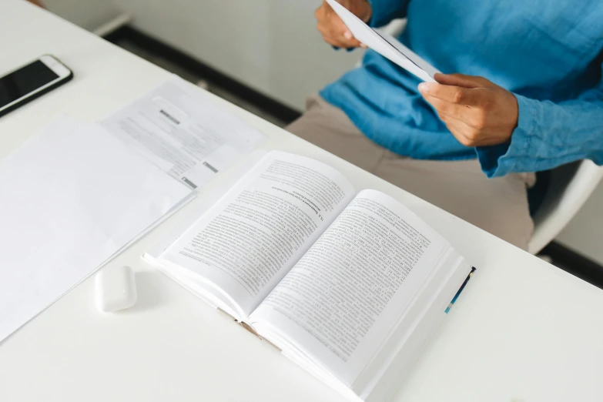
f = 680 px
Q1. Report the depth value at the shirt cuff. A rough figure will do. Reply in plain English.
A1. Roughly 31 in from the viewpoint.

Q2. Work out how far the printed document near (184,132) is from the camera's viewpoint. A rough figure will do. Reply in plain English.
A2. It's about 32 in away.

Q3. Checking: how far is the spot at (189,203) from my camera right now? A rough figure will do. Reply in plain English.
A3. 29 in.

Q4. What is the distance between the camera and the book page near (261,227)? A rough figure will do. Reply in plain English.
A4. Estimated at 27 in.

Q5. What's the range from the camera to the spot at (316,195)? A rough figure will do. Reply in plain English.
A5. Close to 28 in.

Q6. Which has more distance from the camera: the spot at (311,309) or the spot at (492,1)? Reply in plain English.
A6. The spot at (492,1) is more distant.

